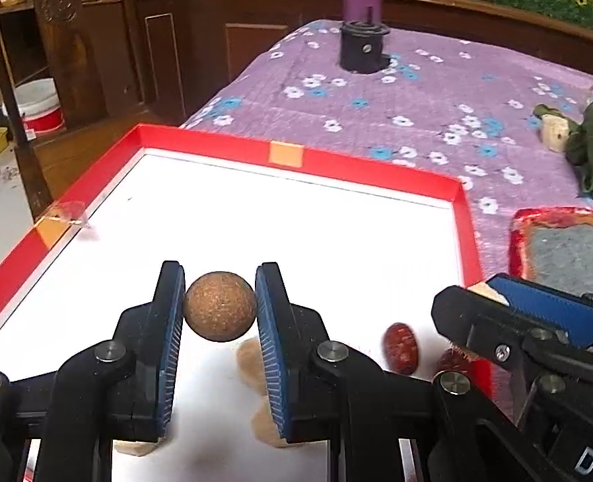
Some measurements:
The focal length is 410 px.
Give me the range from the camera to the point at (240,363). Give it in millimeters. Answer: 185mm
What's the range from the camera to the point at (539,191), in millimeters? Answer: 332mm
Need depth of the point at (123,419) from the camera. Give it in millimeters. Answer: 67mm
